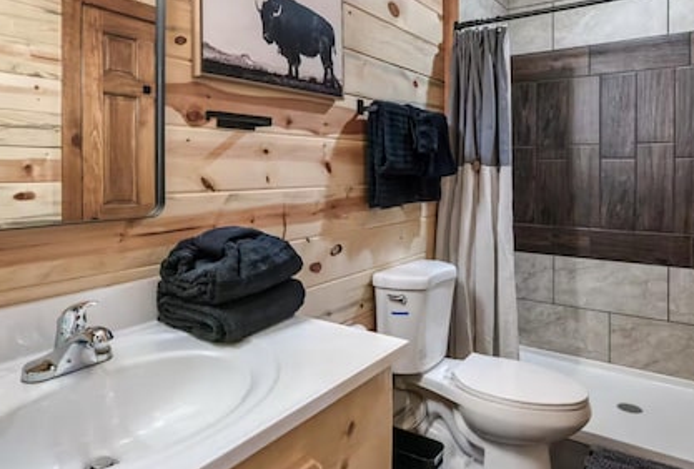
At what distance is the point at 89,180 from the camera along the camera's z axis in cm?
103

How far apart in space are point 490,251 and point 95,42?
1.65 m

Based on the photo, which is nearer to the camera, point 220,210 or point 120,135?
point 120,135

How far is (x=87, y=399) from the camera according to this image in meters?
0.93

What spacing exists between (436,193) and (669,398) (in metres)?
1.57

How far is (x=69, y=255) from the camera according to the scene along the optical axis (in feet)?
3.33

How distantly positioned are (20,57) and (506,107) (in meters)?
1.74

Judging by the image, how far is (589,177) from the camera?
2695 mm

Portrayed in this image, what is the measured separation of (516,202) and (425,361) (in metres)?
1.45

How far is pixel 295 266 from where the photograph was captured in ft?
3.96

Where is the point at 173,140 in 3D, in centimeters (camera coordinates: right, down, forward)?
(-41, -23, 115)

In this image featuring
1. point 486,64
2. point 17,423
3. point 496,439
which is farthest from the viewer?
point 486,64

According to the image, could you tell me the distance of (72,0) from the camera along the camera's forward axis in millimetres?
966

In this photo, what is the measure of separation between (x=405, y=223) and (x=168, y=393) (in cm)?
122

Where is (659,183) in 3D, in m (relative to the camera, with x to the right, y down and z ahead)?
(1.61, -0.27, 2.53)

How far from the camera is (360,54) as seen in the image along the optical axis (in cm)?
169

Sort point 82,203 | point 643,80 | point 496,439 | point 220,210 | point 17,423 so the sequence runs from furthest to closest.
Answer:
point 643,80
point 496,439
point 220,210
point 82,203
point 17,423

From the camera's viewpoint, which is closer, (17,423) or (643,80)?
(17,423)

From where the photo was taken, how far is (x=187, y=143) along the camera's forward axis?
3.87ft

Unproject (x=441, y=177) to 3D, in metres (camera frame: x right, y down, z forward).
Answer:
(0.40, -0.25, 2.05)

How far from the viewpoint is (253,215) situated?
1358mm

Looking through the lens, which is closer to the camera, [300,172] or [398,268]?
[300,172]

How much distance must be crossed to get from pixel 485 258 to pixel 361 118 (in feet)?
2.71
